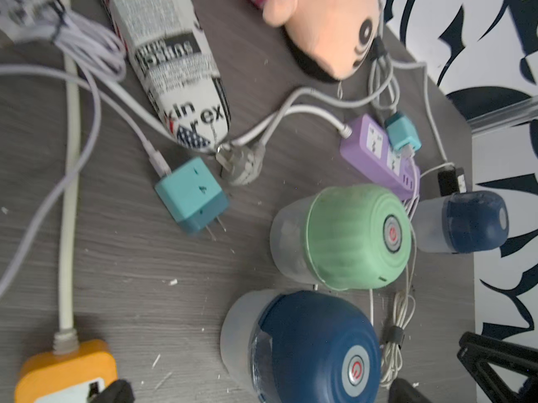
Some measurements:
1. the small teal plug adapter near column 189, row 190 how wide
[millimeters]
44
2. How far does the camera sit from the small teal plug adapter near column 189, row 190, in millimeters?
213
